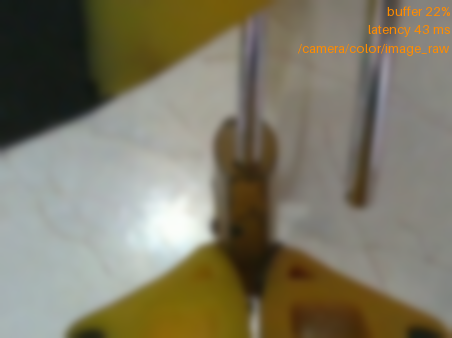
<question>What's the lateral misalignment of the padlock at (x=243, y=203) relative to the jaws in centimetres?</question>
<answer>Left by 0.2cm.</answer>
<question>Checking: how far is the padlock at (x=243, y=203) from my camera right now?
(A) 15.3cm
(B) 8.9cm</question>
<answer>(B)</answer>
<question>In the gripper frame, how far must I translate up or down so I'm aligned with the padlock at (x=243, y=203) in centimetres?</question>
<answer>Up by 1.6cm.</answer>
